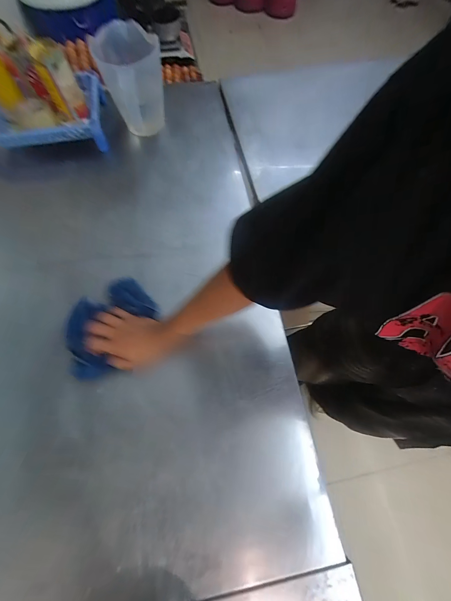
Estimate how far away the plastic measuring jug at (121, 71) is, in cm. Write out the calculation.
Edges: (110, 21), (159, 131)
Real size ≈ 30.1 cm
Size in the image = sqrt((159 - 110)^2 + (131 - 21)^2) = 120 px
Focal length ≈ 260 px
Depth = focal length * real size / size in the image = 260 * 30.1 / 120 = 65.2 cm
